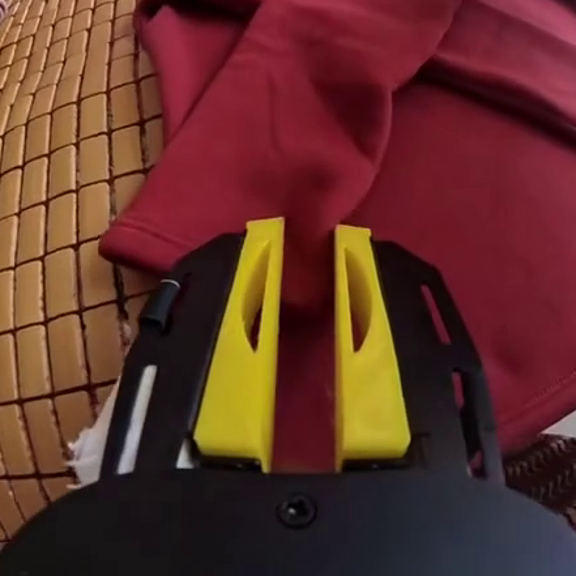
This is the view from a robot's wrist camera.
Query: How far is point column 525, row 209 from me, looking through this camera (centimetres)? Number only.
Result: 17.0
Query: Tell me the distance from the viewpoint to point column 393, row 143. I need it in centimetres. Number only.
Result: 18.9
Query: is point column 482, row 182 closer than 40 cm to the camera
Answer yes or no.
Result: yes
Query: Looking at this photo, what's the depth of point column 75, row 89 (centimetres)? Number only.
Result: 22.5
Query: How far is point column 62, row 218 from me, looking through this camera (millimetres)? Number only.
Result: 194
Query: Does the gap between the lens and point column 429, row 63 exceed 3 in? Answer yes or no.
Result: yes
